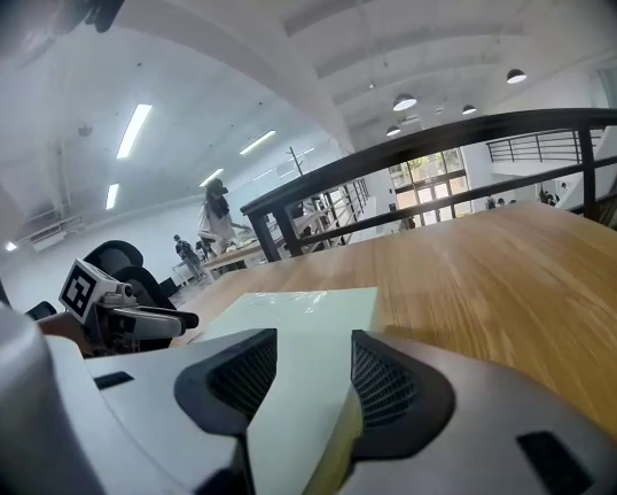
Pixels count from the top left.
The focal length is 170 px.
Operator: does the camera sit more than 10 metres from point [304, 131]
True or false?
Robot: false
Operator: Which is the closer of the two, point [235, 140] or point [428, 239]?
Robot: point [428, 239]
Operator: Is point [294, 275] less than 0.2 metres out from the lens? True or false?
Robot: false
Operator: Give me the range from the camera to point [172, 163]. (Unit: m) Just the number.
Robot: 4.16
Operator: Not the pixel distance, the real one: how far is point [294, 275] from point [439, 110]? (Unit: m) Just the number.
Robot: 7.98
